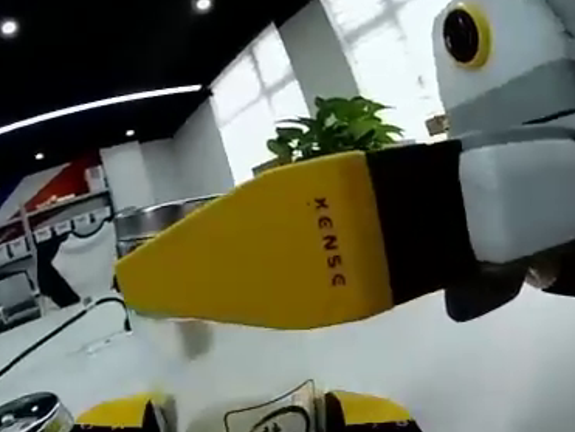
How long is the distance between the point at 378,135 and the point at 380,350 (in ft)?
2.48

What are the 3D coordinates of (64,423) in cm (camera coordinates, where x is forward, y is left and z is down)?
(6.5, 6.5, 6.1)

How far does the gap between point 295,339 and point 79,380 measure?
0.34m

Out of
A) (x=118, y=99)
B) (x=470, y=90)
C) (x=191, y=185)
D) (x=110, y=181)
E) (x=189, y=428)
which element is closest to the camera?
(x=189, y=428)

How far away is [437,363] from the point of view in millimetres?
181

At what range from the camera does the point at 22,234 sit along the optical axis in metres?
3.69

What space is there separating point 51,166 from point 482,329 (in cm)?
565.6

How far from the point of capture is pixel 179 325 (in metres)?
0.07

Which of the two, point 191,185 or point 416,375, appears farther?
point 191,185

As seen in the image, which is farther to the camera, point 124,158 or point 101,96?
point 124,158

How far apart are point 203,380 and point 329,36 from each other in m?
3.04

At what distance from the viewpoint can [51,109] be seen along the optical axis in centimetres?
324.5

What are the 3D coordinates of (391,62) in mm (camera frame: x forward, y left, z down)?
(2293, -844, -1219)

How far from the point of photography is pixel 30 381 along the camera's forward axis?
11.14 inches

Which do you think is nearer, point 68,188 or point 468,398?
point 468,398

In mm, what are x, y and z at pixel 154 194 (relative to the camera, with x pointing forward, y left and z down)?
(5044, 2175, -391)

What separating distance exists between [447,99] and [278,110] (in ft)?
11.41

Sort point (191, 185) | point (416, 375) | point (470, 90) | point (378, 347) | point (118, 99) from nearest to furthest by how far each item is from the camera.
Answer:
point (470, 90), point (416, 375), point (378, 347), point (118, 99), point (191, 185)

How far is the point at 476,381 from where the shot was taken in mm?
149

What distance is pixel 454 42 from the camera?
4.17 inches

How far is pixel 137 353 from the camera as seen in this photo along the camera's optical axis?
0.33m

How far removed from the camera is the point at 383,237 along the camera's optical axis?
0.05 m

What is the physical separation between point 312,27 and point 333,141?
239.0 cm
